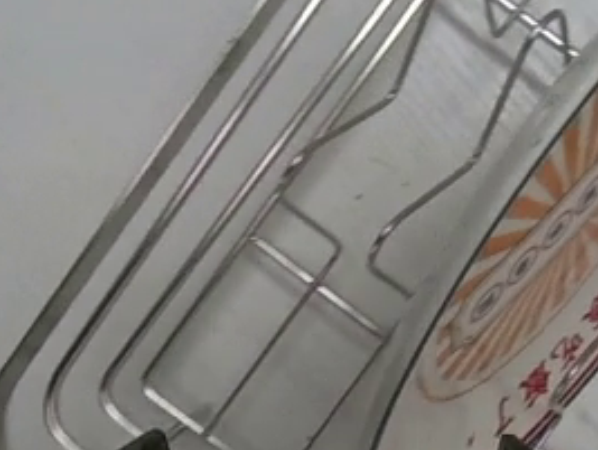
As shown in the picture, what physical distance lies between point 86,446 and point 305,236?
11.1 centimetres

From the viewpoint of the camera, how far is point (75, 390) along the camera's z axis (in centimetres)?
32.1

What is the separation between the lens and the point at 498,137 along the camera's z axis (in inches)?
12.21

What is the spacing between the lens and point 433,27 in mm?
315

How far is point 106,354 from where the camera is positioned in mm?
320

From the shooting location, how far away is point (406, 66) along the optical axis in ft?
1.03

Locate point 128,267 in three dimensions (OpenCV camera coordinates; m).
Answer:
(-0.061, 0.016, 0.322)

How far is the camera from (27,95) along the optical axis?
1.083ft

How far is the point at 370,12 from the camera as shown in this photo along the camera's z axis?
318mm

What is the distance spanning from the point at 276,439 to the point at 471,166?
0.391 feet

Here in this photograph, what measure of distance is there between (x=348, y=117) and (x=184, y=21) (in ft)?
0.22

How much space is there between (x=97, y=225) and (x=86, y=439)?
0.08 meters

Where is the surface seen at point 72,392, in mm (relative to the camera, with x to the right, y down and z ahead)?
(-82, 62, 321)

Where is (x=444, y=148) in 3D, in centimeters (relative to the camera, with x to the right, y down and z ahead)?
(5.1, -2.6, 31.2)

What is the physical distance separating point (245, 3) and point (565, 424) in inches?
7.32

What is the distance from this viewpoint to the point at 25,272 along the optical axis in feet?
1.07

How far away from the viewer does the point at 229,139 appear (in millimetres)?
321

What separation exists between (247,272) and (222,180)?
0.03m
